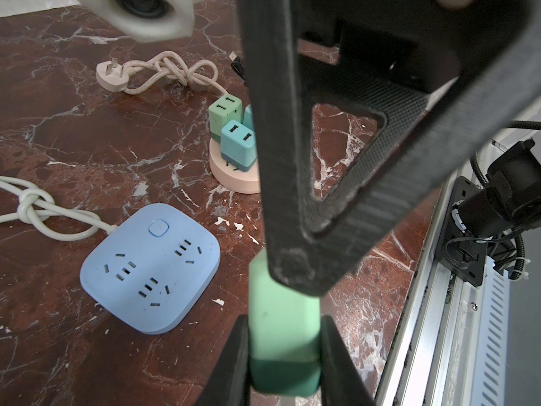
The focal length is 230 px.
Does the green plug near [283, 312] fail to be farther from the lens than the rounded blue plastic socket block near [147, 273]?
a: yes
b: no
a
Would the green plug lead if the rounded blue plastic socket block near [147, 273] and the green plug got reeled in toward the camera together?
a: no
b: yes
b
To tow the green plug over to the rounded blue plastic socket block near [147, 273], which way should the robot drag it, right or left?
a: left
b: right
a
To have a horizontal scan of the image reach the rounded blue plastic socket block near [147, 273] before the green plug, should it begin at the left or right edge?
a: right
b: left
b
